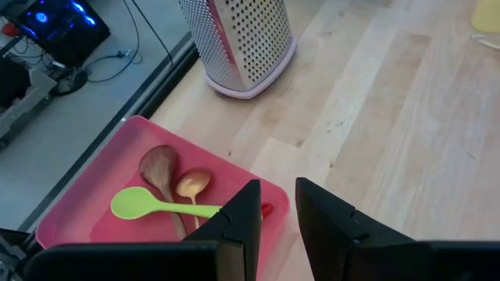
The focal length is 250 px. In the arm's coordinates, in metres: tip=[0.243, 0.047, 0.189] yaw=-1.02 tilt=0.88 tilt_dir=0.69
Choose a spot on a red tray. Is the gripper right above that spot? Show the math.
Red tray: at (78, 215)
Going straight down, the gripper lands at: (293, 249)
Gap right in the image: about -0.301 m
Gap up in the image: about 0.051 m
Image right, in the arm's axes = (cos(yaw), sin(yaw)) = (cos(-1.02), sin(-1.02)) = (0.523, -0.852)
Image up, in the arm's axes = (-sin(yaw), cos(yaw)) = (0.852, 0.523)
Move = gap right * image right + gap up * image up = -0.301 * (0.523, -0.852) + 0.051 * (0.852, 0.523) = (-0.114, 0.283) m
New position = tip + move = (0.243, 0.047) + (-0.114, 0.283) = (0.129, 0.330) m
Distance to move = sqrt((-0.114)^2 + 0.283^2) = 0.305 m
Lined up (within 0.02 m)? 0.305 >= 0.02, so no
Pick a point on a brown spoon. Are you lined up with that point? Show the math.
Brown spoon: at (160, 165)
Going straight down, the gripper lands at: (293, 249)
Gap right in the image: about -0.178 m
Gap up in the image: about 0.113 m
Image right, in the arm's axes = (cos(yaw), sin(yaw)) = (cos(-1.02), sin(-1.02)) = (0.523, -0.852)
Image up, in the arm's axes = (-sin(yaw), cos(yaw)) = (0.852, 0.523)
Move = gap right * image right + gap up * image up = -0.178 * (0.523, -0.852) + 0.113 * (0.852, 0.523) = (0.003, 0.211) m
New position = tip + move = (0.243, 0.047) + (0.003, 0.211) = (0.246, 0.258) m
Distance to move = sqrt(0.003^2 + 0.211^2) = 0.211 m
Lined up (within 0.02 m)? 0.211 >= 0.02, so no
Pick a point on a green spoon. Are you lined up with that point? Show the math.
Green spoon: at (152, 204)
Going straight down, the gripper lands at: (293, 249)
Gap right in the image: about -0.177 m
Gap up in the image: about 0.056 m
Image right, in the arm's axes = (cos(yaw), sin(yaw)) = (cos(-1.02), sin(-1.02)) = (0.523, -0.852)
Image up, in the arm's axes = (-sin(yaw), cos(yaw)) = (0.852, 0.523)
Move = gap right * image right + gap up * image up = -0.177 * (0.523, -0.852) + 0.056 * (0.852, 0.523) = (-0.045, 0.180) m
New position = tip + move = (0.243, 0.047) + (-0.045, 0.180) = (0.198, 0.227) m
Distance to move = sqrt((-0.045)^2 + 0.180^2) = 0.186 m
Lined up (within 0.02 m)? 0.186 >= 0.02, so no
